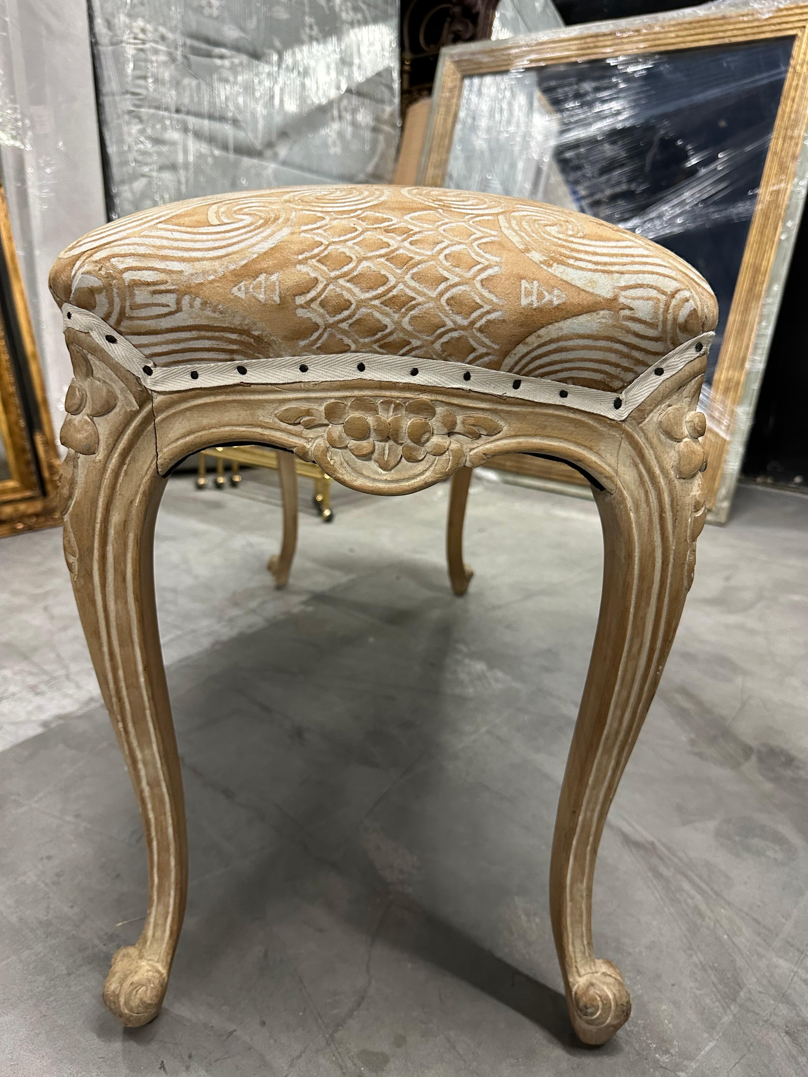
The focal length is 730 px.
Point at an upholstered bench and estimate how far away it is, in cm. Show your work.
Location: (380, 413)
Endpoints: (180, 206), (626, 1014)
Apparent span = √((626 - 180)² + (1014 - 206)²) = 923 px
Real span ≈ 59.6 cm
Depth = focal length · real span / apparent span = 730 · 59.6 / 923 = 47.1 cm
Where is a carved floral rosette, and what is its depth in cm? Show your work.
Location: (388, 435)
Endpoints: (278, 420), (498, 433)
Apparent span = √((498 - 278)² + (433 - 420)²) = 220 px
Real span ≈ 14.5 cm
Depth = focal length · real span / apparent span = 730 · 14.5 / 220 = 48.1 cm
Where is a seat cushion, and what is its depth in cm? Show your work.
Location: (390, 282)
Endpoints: (56, 266), (713, 298)
Apparent span = √((713 - 56)² + (298 - 266)²) = 658 px
Real span ≈ 40.4 cm
Depth = focal length · real span / apparent span = 730 · 40.4 / 658 = 44.8 cm
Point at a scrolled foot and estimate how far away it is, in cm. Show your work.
Location: (135, 988)
Endpoints: (132, 946), (136, 1027)
Apparent span = √((136 - 132)² + (1027 - 946)²) = 81 px
Real span ≈ 6.2 cm
Depth = focal length · real span / apparent span = 730 · 6.2 / 81 = 55.9 cm
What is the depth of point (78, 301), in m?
0.444
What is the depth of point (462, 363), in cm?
46.4
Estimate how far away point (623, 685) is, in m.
0.528
